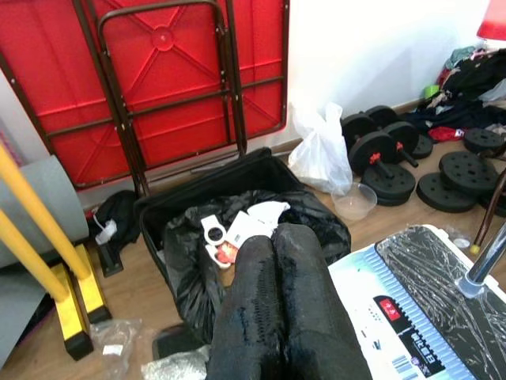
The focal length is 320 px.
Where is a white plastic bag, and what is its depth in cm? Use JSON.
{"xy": [319, 161], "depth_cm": 132.2}
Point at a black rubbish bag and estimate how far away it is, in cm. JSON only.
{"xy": [257, 178], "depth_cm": 108.3}
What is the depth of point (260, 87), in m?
1.214
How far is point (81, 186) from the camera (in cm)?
110.5
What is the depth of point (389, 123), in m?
1.507
